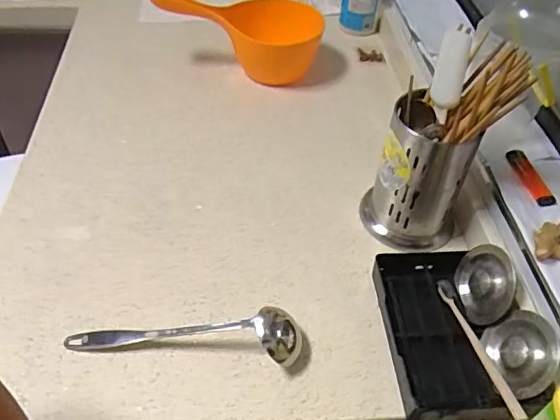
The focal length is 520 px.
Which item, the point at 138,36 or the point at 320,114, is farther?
the point at 138,36

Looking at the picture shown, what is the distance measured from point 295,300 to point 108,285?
0.217 meters

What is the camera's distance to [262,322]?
534 millimetres

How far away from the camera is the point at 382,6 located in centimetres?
100.9

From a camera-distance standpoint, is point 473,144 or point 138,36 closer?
point 473,144

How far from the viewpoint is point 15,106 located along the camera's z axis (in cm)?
123.9

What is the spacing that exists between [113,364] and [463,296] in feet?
1.243

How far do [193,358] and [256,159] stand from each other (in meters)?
0.321

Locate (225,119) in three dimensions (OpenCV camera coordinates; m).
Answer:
(-0.087, -0.143, 0.820)

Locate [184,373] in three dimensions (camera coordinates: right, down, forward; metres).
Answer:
(-0.097, 0.165, 0.532)

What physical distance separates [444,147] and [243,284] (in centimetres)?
27.1

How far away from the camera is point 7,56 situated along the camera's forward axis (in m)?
1.147

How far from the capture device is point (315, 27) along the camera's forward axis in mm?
835

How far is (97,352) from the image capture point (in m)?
0.542

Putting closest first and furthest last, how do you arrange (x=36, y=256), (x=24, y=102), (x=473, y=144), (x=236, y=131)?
(x=473, y=144) → (x=36, y=256) → (x=236, y=131) → (x=24, y=102)

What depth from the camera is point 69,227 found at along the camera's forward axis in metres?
0.652

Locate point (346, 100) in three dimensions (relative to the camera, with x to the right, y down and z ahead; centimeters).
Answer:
(11.1, -18.3, 86.8)

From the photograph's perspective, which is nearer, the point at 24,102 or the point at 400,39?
the point at 400,39

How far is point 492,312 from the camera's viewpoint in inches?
21.97

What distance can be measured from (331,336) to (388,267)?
0.109 meters

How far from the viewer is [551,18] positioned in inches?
23.65

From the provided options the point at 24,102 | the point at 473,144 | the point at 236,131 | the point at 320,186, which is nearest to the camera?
the point at 473,144

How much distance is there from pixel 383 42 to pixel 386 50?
2.4 centimetres
